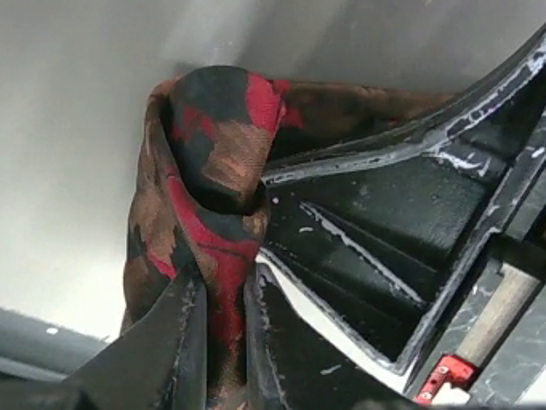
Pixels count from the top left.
The distance from the camera to the fabric near (202, 172) is 14.0cm.
The distance from the camera to the point at (421, 154) is 15.9cm.
The distance from the camera to the point at (103, 372) is 8.2cm.
The distance from the camera to the point at (519, 322) is 14.5cm.
